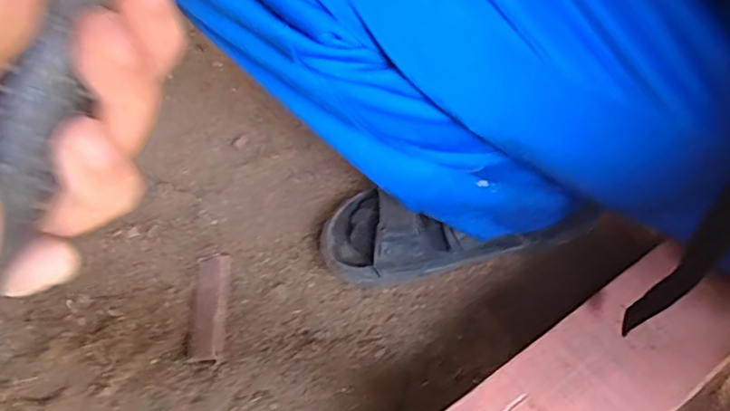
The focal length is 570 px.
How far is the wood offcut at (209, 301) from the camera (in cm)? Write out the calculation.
Edge pixels: (215, 254), (204, 361)
Actual size ≈ 10.0 cm
Apparent size = sqrt((215 - 204)^2 + (361 - 254)^2) = 108 px
Depth = focal length * actual size / apparent size = 570 * 10.0 / 108 = 52.8 cm
